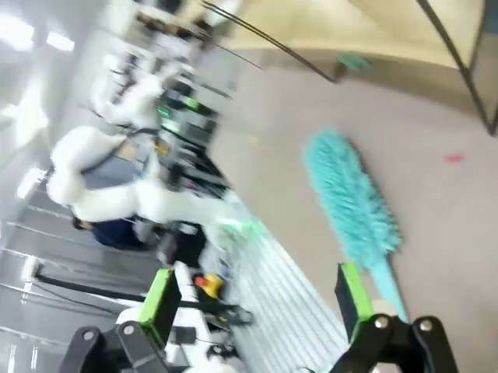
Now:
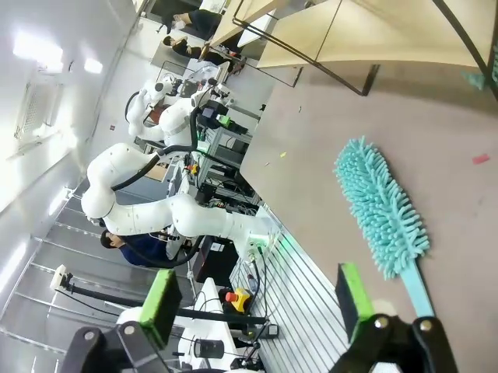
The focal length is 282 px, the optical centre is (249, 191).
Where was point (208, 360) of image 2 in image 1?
[183, 344]
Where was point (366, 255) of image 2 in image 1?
[335, 248]
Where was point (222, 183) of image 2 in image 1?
[193, 163]
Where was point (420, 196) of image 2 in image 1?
[390, 192]
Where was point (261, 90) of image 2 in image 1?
[230, 69]
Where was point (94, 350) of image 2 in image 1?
on the gripper
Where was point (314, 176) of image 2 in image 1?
[283, 163]
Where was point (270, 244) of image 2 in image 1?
[241, 231]
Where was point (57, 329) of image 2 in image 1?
[34, 316]
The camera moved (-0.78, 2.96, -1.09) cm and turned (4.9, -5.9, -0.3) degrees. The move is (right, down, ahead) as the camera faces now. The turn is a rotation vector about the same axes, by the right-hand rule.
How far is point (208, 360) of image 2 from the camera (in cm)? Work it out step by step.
In image 1: (183, 344)
Lens distortion: too large to triangulate
Estimated depth ≈ 100.1 cm
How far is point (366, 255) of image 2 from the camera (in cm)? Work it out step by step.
In image 1: (335, 248)
Lens distortion: too large to triangulate
Estimated depth ≈ 50.4 cm
